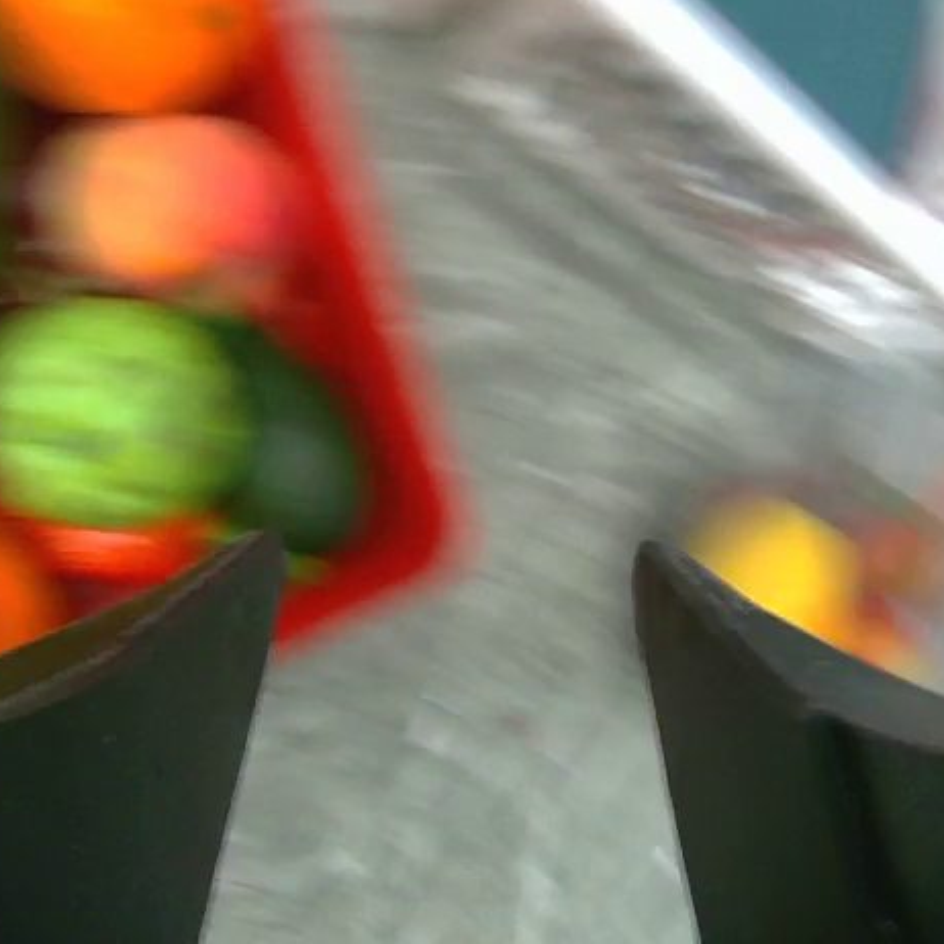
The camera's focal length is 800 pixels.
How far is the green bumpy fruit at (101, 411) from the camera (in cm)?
24.3
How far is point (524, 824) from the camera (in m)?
0.41
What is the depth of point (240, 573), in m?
0.12
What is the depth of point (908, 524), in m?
0.50
